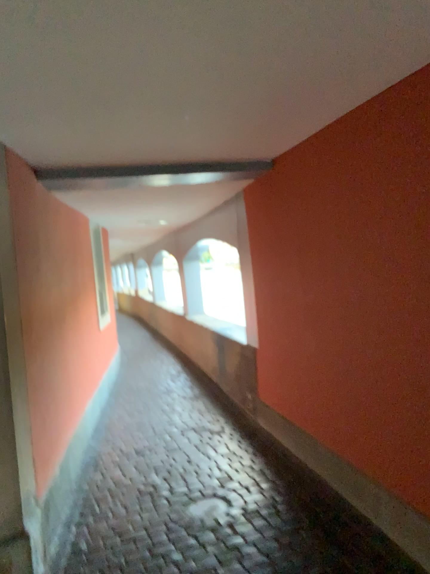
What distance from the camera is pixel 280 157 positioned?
3.15 metres

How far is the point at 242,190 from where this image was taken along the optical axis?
153 inches

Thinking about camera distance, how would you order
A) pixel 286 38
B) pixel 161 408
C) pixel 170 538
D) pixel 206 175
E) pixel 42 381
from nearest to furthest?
pixel 286 38
pixel 170 538
pixel 42 381
pixel 206 175
pixel 161 408

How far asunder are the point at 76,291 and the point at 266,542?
262cm

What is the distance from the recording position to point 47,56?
4.72ft

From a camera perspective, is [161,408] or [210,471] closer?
[210,471]

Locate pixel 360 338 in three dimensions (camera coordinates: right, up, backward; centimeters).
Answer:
(75, -30, -247)

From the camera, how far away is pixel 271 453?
345 cm

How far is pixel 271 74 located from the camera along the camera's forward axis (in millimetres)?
1743

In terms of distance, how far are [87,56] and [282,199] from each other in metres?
1.98

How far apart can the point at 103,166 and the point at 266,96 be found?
123cm

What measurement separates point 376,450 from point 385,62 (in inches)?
70.5

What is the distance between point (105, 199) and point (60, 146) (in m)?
1.26

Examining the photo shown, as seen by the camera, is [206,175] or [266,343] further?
[266,343]

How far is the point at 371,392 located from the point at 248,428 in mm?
1856

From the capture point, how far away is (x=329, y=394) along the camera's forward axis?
287 centimetres

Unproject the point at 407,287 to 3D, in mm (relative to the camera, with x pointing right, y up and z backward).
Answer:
(831, -27, -2070)

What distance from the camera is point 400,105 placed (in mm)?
1972

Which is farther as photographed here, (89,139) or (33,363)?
(33,363)

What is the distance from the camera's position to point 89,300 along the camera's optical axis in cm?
489

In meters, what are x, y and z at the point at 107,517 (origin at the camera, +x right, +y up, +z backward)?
(-0.62, -1.37, -2.79)

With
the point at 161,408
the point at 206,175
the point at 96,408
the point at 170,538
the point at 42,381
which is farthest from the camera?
the point at 161,408

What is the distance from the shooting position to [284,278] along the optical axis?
11.0ft
